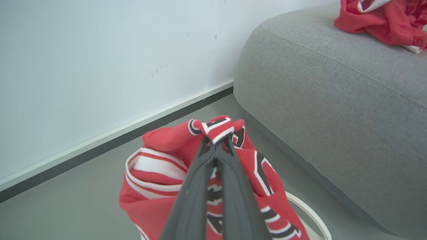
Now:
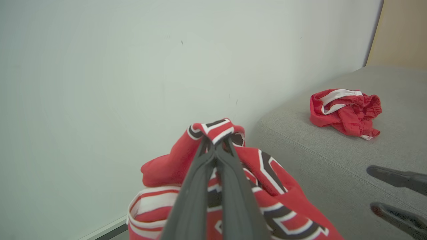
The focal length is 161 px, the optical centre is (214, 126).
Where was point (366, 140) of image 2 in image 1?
[415, 53]
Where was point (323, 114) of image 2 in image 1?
[358, 13]
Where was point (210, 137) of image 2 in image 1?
on the gripper
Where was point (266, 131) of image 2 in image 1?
[268, 39]
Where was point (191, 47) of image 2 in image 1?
out of view
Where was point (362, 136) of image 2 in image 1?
[410, 46]
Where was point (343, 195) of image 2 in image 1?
[376, 126]
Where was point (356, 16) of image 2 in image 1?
out of view
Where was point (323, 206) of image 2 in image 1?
[336, 142]
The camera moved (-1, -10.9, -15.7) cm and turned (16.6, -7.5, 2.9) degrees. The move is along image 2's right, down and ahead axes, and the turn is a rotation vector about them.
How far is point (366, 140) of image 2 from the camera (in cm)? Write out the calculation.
Same point in image 1: (415, 53)
Lens distortion: too large to triangulate
Depth by eye ≈ 39.0 cm
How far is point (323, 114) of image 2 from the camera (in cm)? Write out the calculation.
Same point in image 1: (358, 13)
Lens distortion: too large to triangulate
Depth by eye ≈ 45.7 cm
